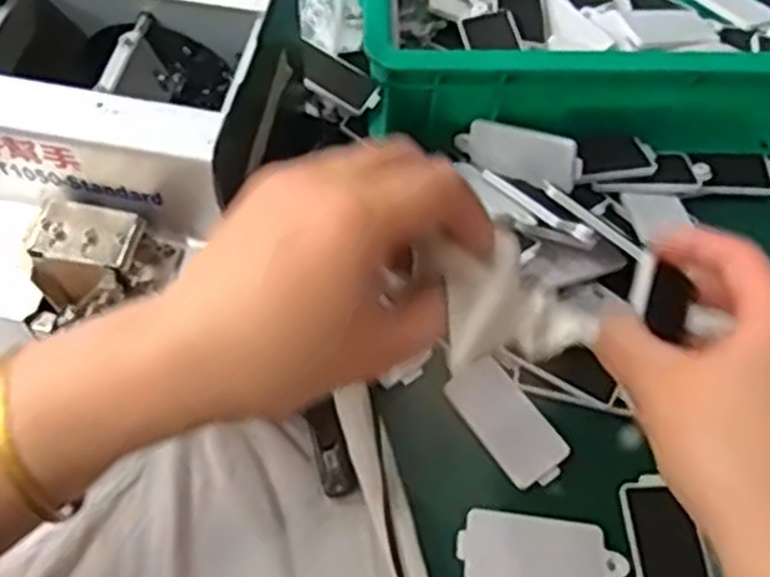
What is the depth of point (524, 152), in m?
0.45
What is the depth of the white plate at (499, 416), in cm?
40.5
